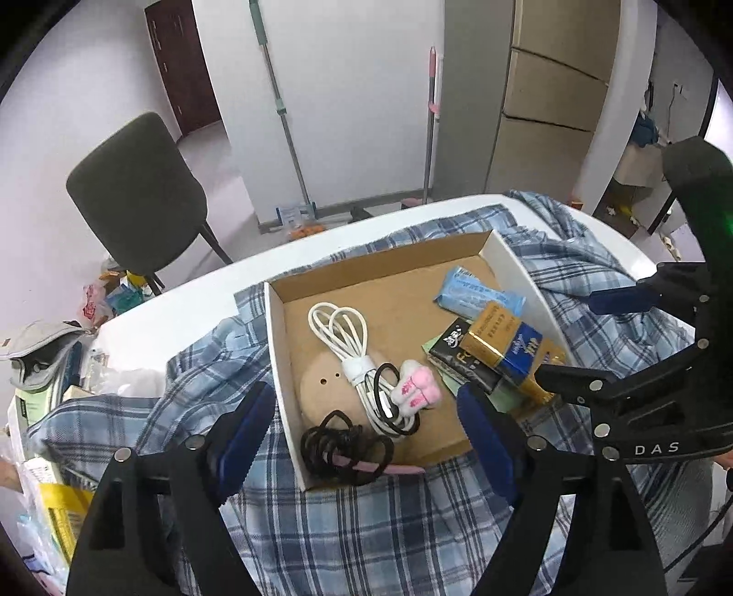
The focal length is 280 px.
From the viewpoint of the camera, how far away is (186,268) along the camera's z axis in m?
1.399

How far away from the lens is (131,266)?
0.753 metres

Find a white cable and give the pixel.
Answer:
(344, 330)

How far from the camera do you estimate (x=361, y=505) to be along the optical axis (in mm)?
187

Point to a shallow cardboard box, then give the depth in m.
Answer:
(274,330), 0.229 m

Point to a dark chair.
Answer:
[133, 193]

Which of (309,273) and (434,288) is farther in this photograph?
(434,288)

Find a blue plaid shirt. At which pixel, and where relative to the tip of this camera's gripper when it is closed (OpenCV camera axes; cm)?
[366,527], offset (0.1, 14.0, 4.6)

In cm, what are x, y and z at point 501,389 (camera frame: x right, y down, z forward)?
(12.0, 7.0, 22.2)

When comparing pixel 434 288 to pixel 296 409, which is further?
pixel 434 288

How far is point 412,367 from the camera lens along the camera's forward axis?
0.700 feet

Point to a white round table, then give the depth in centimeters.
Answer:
(183, 293), 31.2 centimeters

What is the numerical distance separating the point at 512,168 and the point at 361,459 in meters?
1.079

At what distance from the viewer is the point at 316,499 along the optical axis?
0.624 ft

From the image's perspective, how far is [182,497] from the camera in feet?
0.160

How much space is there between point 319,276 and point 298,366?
3.43 inches

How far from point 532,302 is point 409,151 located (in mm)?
1265

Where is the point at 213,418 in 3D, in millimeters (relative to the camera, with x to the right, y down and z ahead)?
(-128, 91, 198)

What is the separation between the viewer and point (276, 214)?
4.515 feet

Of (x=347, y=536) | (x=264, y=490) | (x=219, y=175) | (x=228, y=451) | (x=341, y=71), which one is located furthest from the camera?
(x=219, y=175)

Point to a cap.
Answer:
[46, 366]

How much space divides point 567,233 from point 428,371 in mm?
318

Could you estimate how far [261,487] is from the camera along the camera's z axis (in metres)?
0.195
